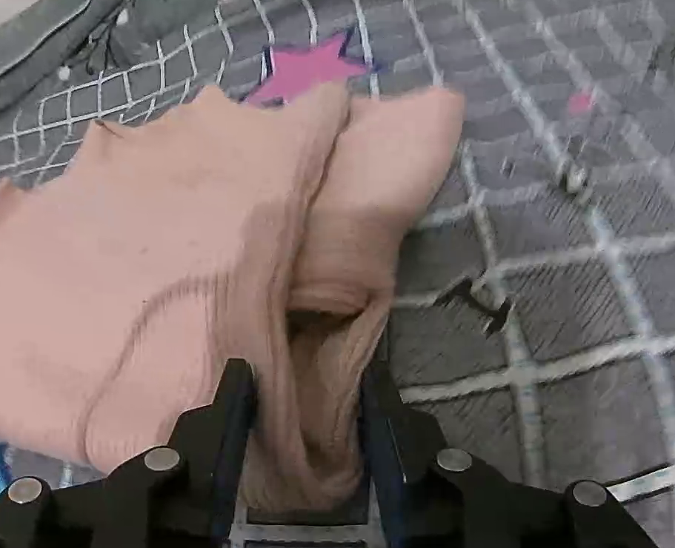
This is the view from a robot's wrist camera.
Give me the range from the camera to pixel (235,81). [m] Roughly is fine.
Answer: 0.34 m.
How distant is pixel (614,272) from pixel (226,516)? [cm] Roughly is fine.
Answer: 13 cm.
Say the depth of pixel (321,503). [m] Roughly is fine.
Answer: 0.11 m.
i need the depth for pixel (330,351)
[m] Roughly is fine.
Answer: 0.12 m.
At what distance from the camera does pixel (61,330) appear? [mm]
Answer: 174 mm.
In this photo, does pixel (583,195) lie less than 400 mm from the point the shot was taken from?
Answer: Yes.
